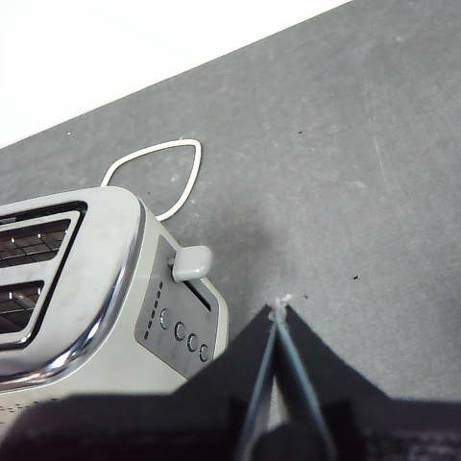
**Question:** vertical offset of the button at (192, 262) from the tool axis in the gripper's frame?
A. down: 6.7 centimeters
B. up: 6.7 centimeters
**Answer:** A

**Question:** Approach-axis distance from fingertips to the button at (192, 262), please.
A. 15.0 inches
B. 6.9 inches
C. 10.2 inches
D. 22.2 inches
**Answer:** B

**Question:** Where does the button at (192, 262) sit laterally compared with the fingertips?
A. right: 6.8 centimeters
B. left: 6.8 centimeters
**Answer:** B

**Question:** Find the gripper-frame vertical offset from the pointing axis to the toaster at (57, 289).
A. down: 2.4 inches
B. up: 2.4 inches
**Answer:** A

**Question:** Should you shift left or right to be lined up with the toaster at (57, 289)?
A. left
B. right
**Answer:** A

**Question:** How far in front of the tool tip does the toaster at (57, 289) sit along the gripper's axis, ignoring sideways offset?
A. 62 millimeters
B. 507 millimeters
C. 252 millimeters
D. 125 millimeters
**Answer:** D

